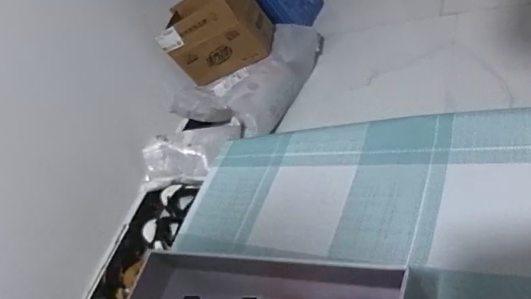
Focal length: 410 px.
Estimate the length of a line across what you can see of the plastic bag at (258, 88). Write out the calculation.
Real size ≈ 39.3 cm
Endpoints: (208, 121), (319, 49)
Size in pixels = √((319 − 208)² + (121 − 49)²) = 132 px
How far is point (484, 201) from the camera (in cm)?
20.9
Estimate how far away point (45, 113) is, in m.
0.99
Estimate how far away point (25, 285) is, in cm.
98.2
